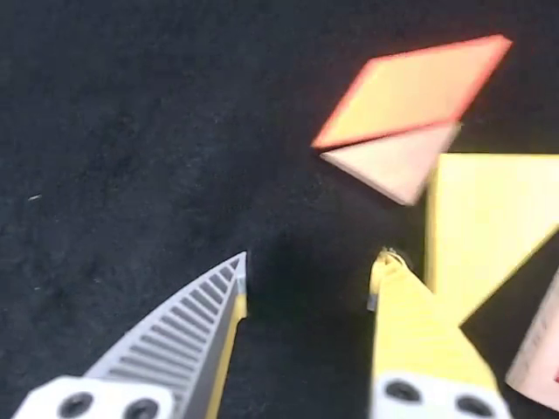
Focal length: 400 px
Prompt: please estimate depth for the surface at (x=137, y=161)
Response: around 14 centimeters

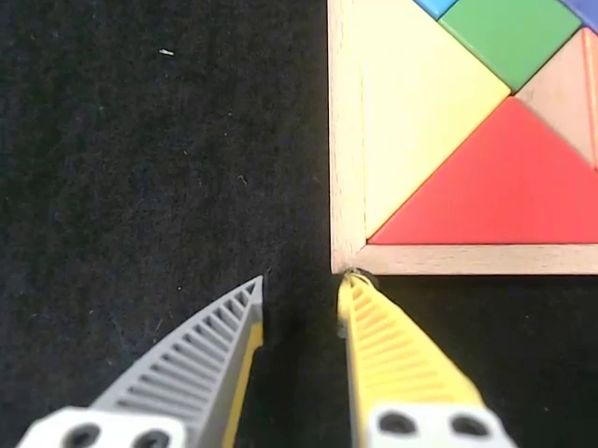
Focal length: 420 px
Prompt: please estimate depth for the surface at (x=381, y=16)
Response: around 14 centimeters

